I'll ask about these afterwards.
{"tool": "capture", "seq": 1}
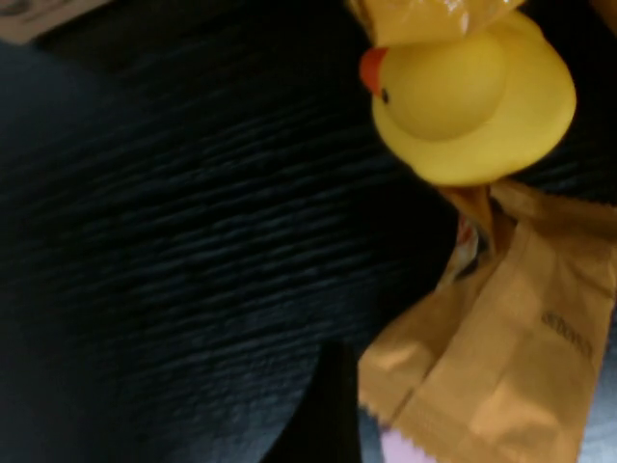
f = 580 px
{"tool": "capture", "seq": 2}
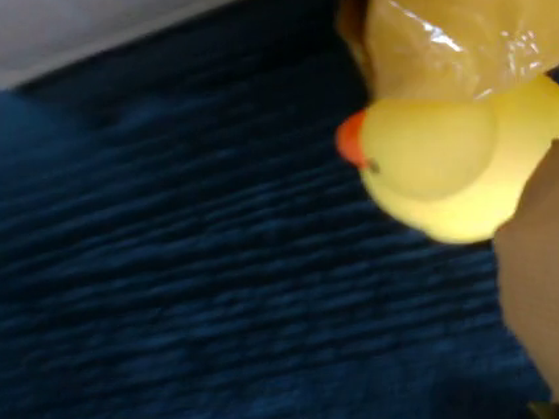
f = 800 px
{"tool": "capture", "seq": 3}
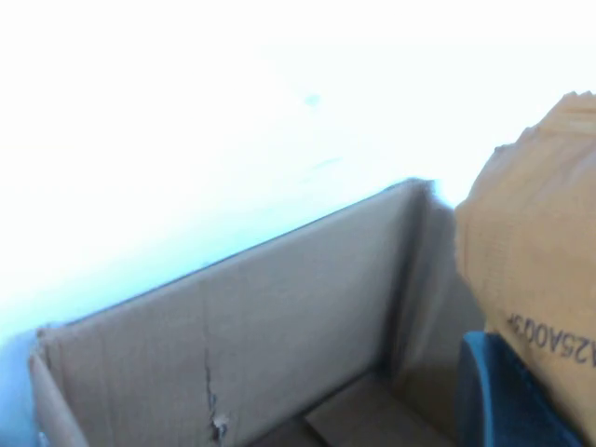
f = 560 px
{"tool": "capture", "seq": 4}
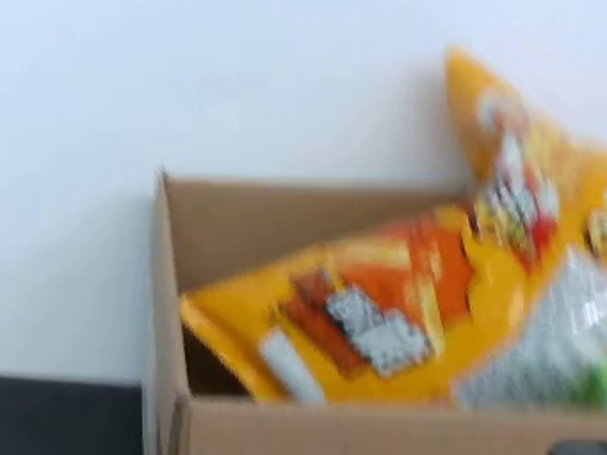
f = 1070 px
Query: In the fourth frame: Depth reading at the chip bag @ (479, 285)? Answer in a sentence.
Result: The distance between the camera and the chip bag @ (479, 285) comes out to 51.6 centimetres.
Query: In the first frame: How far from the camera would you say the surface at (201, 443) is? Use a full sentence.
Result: The surface at (201, 443) appears at a camera distance of 7.6 centimetres.
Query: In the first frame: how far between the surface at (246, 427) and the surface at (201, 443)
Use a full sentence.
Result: In the real scene, the surface at (246, 427) and the surface at (201, 443) are separated by 0.7 centimetres, point to point.
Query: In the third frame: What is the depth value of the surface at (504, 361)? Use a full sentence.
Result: Along the camera's viewing axis, the surface at (504, 361) is 9.5 centimetres out.
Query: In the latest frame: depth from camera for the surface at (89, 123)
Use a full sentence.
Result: The surface at (89, 123) appears at a camera distance of 55.8 centimetres.
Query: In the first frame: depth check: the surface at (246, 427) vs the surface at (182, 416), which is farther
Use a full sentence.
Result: Between the surface at (246, 427) and the surface at (182, 416), the more distant from the lens is the surface at (182, 416).
